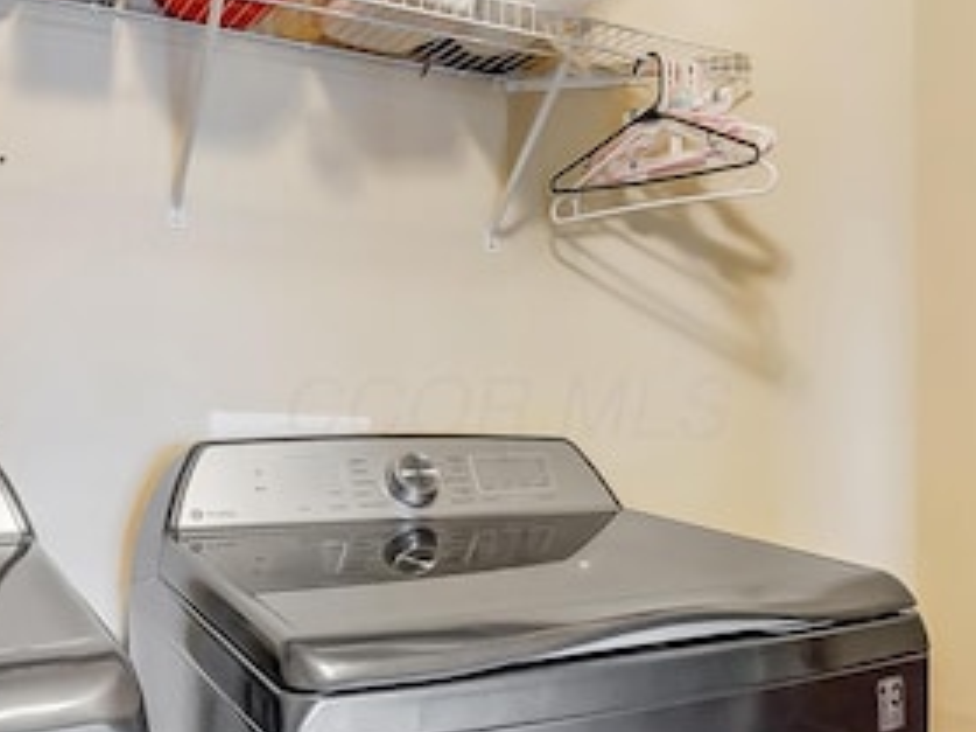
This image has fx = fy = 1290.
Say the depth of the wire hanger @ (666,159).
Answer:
1.62 m
